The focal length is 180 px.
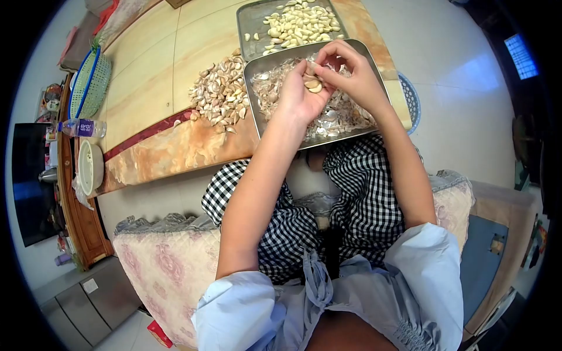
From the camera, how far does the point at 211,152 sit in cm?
36.7

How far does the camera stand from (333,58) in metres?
0.219

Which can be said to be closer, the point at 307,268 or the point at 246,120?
the point at 307,268

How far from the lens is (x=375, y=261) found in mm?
332

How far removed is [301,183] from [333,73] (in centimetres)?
66.1

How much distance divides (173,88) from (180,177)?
663 mm

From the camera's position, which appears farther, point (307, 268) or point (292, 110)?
point (307, 268)

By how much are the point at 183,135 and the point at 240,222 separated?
0.269 meters

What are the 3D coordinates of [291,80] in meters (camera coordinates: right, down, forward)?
(0.015, -0.124, 0.216)

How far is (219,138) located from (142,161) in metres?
0.270

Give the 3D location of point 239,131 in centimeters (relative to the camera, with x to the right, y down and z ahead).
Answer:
(-8.2, -8.5, 35.3)

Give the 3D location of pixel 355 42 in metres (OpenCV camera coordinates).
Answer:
(0.152, -0.264, 0.268)

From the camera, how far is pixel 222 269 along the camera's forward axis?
0.743 ft

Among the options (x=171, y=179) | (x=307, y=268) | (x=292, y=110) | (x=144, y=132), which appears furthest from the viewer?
(x=171, y=179)

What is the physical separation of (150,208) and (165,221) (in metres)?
0.436

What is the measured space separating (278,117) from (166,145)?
1.081 feet

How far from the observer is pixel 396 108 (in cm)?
31.5

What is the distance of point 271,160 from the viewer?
0.746ft

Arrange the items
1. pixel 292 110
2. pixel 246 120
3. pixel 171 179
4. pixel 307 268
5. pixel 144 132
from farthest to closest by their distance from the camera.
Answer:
pixel 171 179 → pixel 144 132 → pixel 246 120 → pixel 307 268 → pixel 292 110

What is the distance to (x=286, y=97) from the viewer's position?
216mm

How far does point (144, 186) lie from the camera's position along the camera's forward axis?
0.907 metres

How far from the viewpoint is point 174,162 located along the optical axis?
38.0 centimetres
